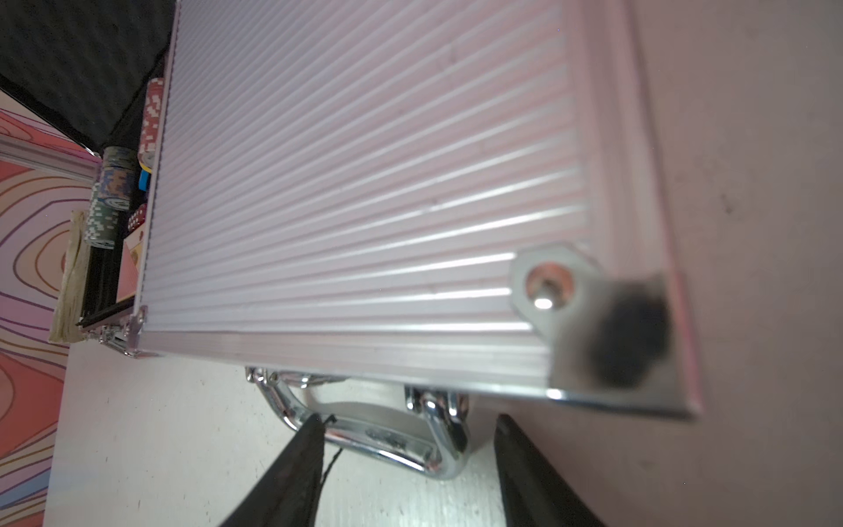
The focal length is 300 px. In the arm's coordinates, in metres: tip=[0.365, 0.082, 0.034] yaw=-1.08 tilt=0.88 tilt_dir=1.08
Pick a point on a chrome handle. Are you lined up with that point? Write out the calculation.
Chrome handle: pixel (437, 458)
Spot straight below the gripper: (429, 423)
Gap right in the picture ~ -0.004 m
Gap up in the picture ~ -0.015 m
Picture right, in the arm's axes = (cos(yaw), sin(yaw)) = (cos(-1.08), sin(-1.08)) = (0.471, -0.882)
Picture up, in the arm's axes = (-sin(yaw), cos(yaw)) = (0.882, 0.471)
Move = gap right * picture right + gap up * picture up = -0.004 * (0.471, -0.882) + (-0.015) * (0.882, 0.471) = (-0.015, -0.004) m
New position = tip + move = (0.365, 0.082) + (-0.015, -0.004) = (0.350, 0.078) m
Distance to move = sqrt((-0.015)**2 + (-0.004)**2) = 0.016 m
Lined up (within 0.02 m)? 0.016 < 0.02, so yes
